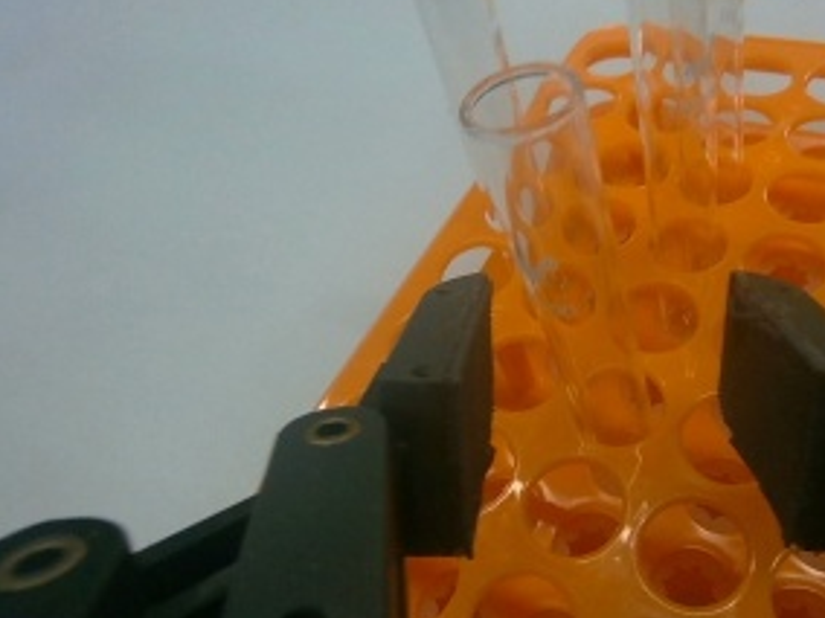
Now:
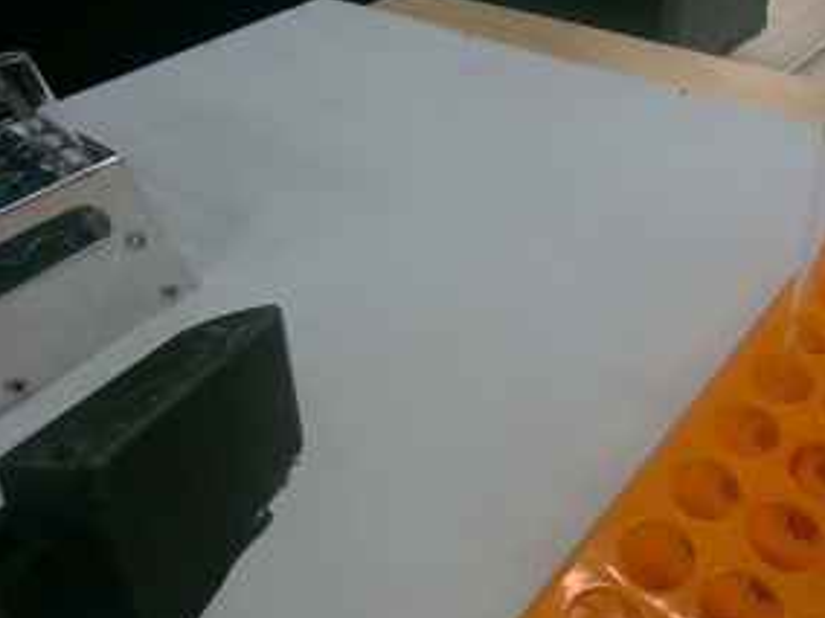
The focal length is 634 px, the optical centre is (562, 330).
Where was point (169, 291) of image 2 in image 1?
out of view
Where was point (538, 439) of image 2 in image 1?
[271, 406]
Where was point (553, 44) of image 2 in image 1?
out of view
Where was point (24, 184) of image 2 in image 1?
out of view
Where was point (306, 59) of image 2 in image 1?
out of view
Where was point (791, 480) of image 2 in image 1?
hidden
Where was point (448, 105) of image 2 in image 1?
[165, 38]
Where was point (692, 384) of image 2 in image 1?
hidden
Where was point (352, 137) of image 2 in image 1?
[49, 99]
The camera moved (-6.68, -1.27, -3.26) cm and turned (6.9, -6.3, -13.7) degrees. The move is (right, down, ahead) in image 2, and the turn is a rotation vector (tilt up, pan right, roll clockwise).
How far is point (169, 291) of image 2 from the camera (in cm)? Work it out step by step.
In image 1: out of view, so can't triangulate
Estimated depth ≈ 30.4 cm
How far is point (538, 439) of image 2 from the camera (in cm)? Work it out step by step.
In image 1: (271, 406)
Lens distortion: small
Corrected for the turn = (271, 406) rotated by (-6.9, 6.3, 13.7) degrees = (329, 417)
Shift in x = 329 - 538 = -209 px
Pixels from centre = 329 - 562 = -233 px
Depth = (focal length * move right - pixels from centre * move ahead) / shift = (634 * (-6.68) - (-233) * (-3.26)) / (-209) = (-4235.12 - 759.58) / (-209) = -4994.7 / (-209) = 23.9 cm
